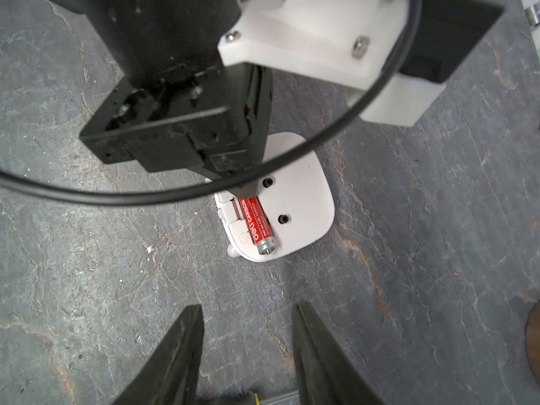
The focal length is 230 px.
What forward distance along the gripper's axis separates the fingertips from the battery located at (251, 207)? Answer: 9.8 centimeters
